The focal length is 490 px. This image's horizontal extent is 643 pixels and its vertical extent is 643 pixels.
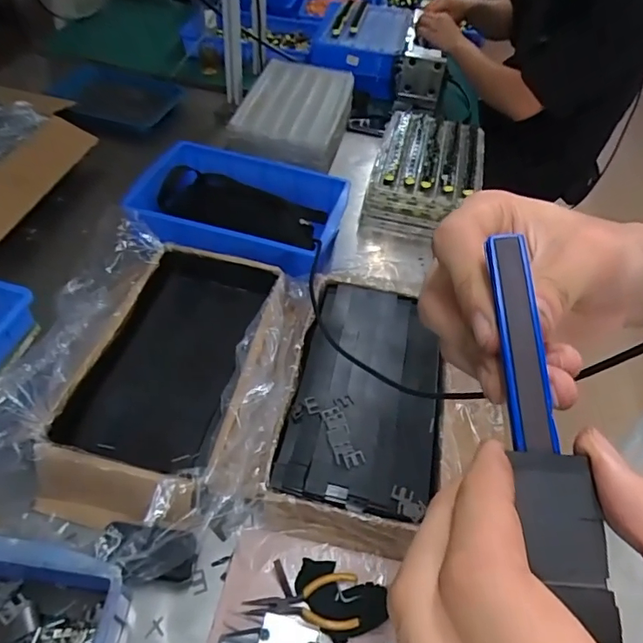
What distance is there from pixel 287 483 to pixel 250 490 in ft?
0.169

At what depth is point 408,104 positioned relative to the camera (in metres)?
1.271

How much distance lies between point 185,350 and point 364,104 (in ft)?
3.070

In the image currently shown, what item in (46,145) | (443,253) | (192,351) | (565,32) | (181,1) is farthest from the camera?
(181,1)

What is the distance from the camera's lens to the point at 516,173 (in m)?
1.408

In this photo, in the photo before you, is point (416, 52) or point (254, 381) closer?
point (254, 381)

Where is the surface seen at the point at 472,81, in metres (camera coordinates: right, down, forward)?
(0.419, -0.666, 1.367)

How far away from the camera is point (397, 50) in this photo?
128.5cm

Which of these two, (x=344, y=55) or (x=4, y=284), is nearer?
(x=4, y=284)

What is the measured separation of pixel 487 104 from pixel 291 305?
3.121 ft

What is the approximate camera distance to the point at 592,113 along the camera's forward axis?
1304mm

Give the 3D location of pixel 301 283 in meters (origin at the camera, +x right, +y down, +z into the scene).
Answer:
(-0.034, -0.063, 0.816)

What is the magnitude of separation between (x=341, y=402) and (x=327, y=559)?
0.189m

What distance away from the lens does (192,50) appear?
138.2 centimetres

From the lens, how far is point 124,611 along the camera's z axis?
51.9 cm

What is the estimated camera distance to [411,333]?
0.788 m

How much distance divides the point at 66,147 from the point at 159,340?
572mm

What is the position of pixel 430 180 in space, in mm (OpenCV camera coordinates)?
(220, -283, 992)

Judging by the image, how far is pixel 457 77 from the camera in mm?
1365

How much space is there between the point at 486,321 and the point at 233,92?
49.39 inches

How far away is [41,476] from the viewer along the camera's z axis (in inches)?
22.60

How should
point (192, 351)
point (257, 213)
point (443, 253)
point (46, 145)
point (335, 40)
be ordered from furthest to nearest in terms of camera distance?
point (335, 40) > point (46, 145) > point (257, 213) > point (192, 351) > point (443, 253)
